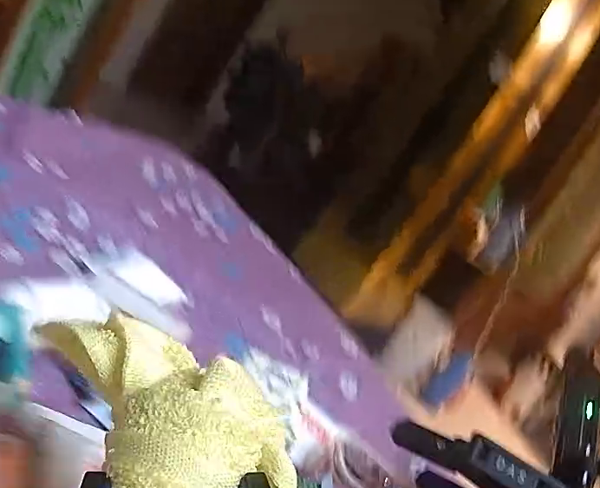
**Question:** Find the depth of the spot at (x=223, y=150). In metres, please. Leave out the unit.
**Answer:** 3.61

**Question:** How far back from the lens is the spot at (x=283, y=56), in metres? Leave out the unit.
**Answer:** 3.22

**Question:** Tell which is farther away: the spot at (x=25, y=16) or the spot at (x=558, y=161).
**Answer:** spot at (x=558, y=161)

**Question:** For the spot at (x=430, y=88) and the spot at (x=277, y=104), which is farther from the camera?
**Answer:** spot at (x=277, y=104)

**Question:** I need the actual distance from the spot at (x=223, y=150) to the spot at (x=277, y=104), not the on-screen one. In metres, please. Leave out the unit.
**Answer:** 0.57

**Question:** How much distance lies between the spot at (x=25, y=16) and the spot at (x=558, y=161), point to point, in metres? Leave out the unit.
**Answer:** 2.78

